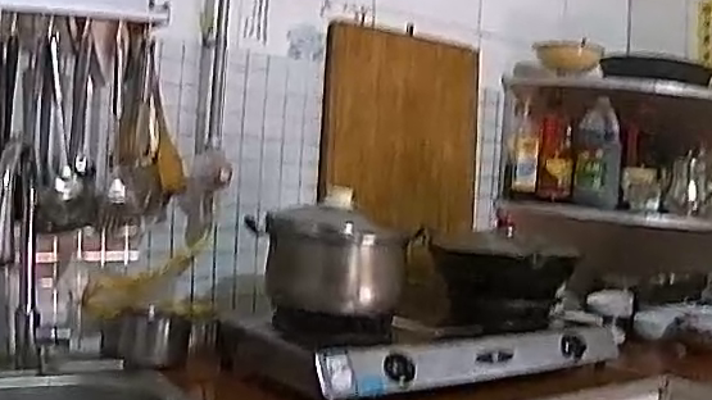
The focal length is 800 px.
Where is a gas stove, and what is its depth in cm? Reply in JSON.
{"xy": [402, 358], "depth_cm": 122.8}
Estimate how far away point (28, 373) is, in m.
1.235
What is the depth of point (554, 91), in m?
1.940
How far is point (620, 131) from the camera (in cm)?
192.7
